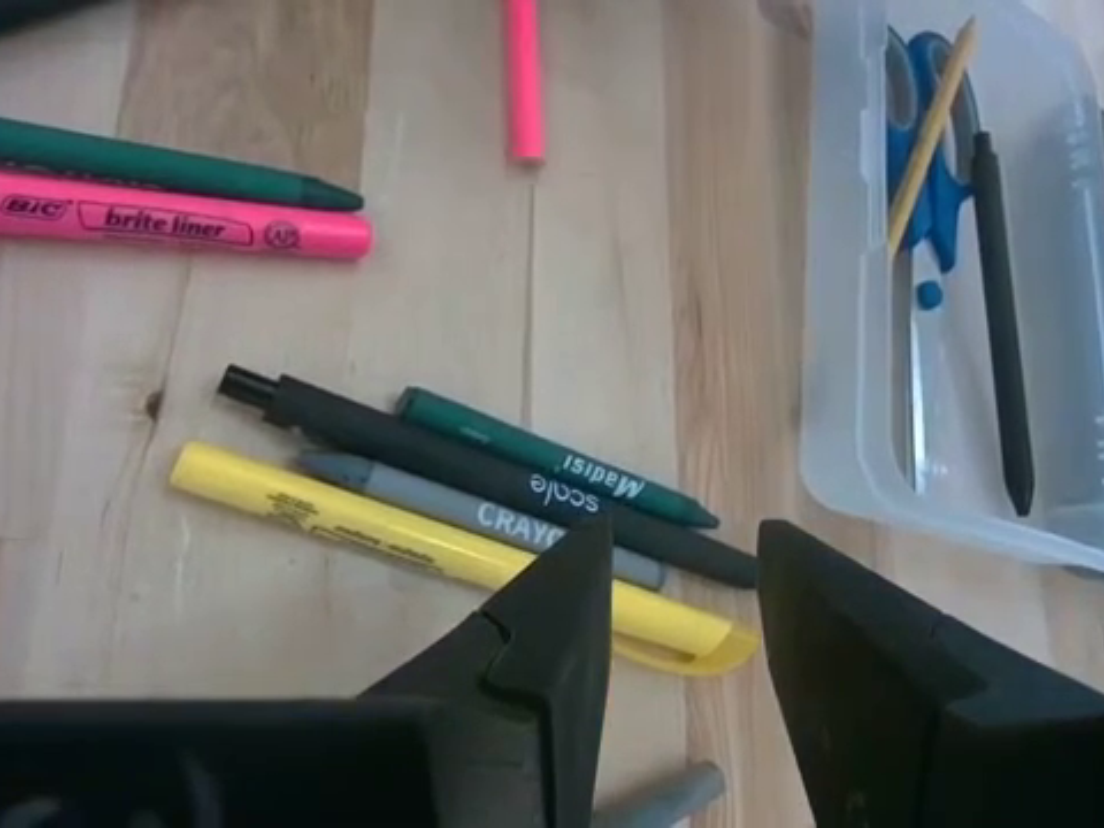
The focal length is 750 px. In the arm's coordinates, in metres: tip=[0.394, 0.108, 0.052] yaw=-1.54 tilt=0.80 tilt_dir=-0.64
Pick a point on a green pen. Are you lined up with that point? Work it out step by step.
Green pen: pixel (109, 157)
Where the gripper would land, going straight down: (496, 563)
Offset right in the picture ≈ -0.082 m
Offset up in the picture ≈ 0.069 m
Picture right, in the arm's axes = (cos(yaw), sin(yaw)) = (cos(-1.54), sin(-1.54)) = (0.031, -1.000)
Picture up, in the arm's axes = (-sin(yaw), cos(yaw)) = (1.000, 0.031)
Move = offset right · picture right + offset up · picture up = -0.082 · (0.031, -1.000) + 0.069 · (1.000, 0.031) = (0.066, 0.084) m
Target = tip + move = (0.394, 0.108) + (0.066, 0.084) = (0.460, 0.192) m
Length of the move = √(0.066² + 0.084²) = 0.107 m
Lined up (within 0.02 m)? 0.107 ≥ 0.02, so no
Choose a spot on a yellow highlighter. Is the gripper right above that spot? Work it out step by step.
Yellow highlighter: pixel (408, 546)
Where the gripper would land, going straight down: (496, 563)
Offset right in the picture ≈ -0.023 m
Offset up in the picture ≈ 0.002 m
Picture right, in the arm's axes = (cos(yaw), sin(yaw)) = (cos(-1.54), sin(-1.54)) = (0.031, -1.000)
Picture up, in the arm's axes = (-sin(yaw), cos(yaw)) = (1.000, 0.031)
Move = offset right · picture right + offset up · picture up = -0.023 · (0.031, -1.000) + 0.002 · (1.000, 0.031) = (0.001, 0.023) m
Target = tip + move = (0.394, 0.108) + (0.001, 0.023) = (0.395, 0.131) m
Length of the move = √(0.001² + 0.023²) = 0.023 m
Lined up (within 0.02 m)? 0.023 ≥ 0.02, so no
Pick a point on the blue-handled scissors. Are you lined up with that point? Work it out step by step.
Blue-handled scissors: pixel (937, 175)
Where the gripper would land, going straight down: (496, 563)
Offset right in the picture ≈ 0.162 m
Offset up in the picture ≈ 0.144 m
Picture right, in the arm's axes = (cos(yaw), sin(yaw)) = (cos(-1.54), sin(-1.54)) = (0.031, -1.000)
Picture up, in the arm's axes = (-sin(yaw), cos(yaw)) = (1.000, 0.031)
Move = offset right · picture right + offset up · picture up = 0.162 · (0.031, -1.000) + 0.144 · (1.000, 0.031) = (0.149, -0.158) m
Target = tip + move = (0.394, 0.108) + (0.149, -0.158) = (0.543, -0.050) m
Length of the move = √(0.149² + (-0.158)²) = 0.217 m
Lined up (within 0.02 m)? 0.217 ≥ 0.02, so no
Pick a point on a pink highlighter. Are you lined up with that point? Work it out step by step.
Pink highlighter: pixel (120, 219)
Where the gripper would land, going straight down: (496, 563)
Offset right in the picture ≈ -0.079 m
Offset up in the picture ≈ 0.057 m
Picture right, in the arm's axes = (cos(yaw), sin(yaw)) = (cos(-1.54), sin(-1.54)) = (0.031, -1.000)
Picture up, in the arm's axes = (-sin(yaw), cos(yaw)) = (1.000, 0.031)
Move = offset right · picture right + offset up · picture up = -0.079 · (0.031, -1.000) + 0.057 · (1.000, 0.031) = (0.055, 0.081) m
Target = tip + move = (0.394, 0.108) + (0.055, 0.081) = (0.449, 0.189) m
Length of the move = √(0.055² + 0.081²) = 0.098 m
Lined up (within 0.02 m)? 0.098 ≥ 0.02, so no
